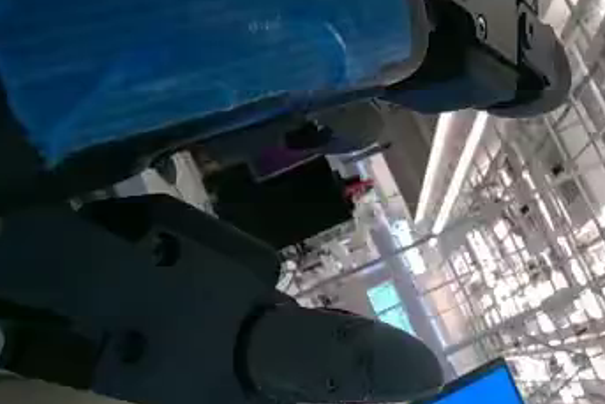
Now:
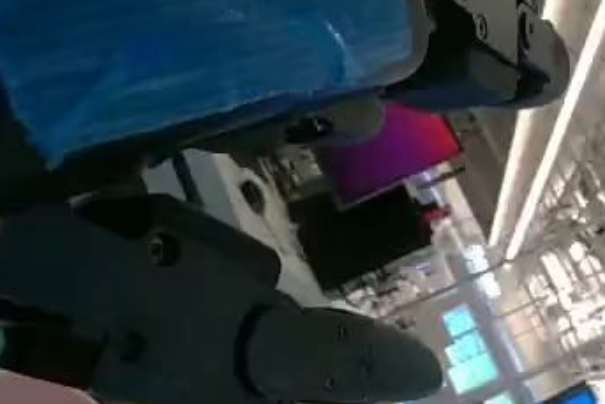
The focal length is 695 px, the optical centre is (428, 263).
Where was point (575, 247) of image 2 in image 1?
[500, 225]
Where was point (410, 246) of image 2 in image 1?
[332, 220]
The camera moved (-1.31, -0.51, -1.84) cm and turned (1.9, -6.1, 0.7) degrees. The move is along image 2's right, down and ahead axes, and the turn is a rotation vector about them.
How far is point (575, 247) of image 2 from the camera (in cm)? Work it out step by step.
Same point in image 1: (500, 225)
Lens distortion: small
With the camera's turn undone = (500, 225) rotated by (-1.9, 6.1, -0.7) degrees = (575, 246)
Shift in y = 246 - 247 = -1 px, too small to triangulate
Estimated depth: about 565.0 cm
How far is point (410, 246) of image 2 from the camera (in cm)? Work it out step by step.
Same point in image 1: (332, 220)
Lens distortion: small
With the camera's turn undone = (332, 220) rotated by (-1.9, 6.1, -0.7) degrees = (406, 244)
Shift in x = 406 - 410 = -4 px, too small to triangulate
Estimated depth: about 187.6 cm
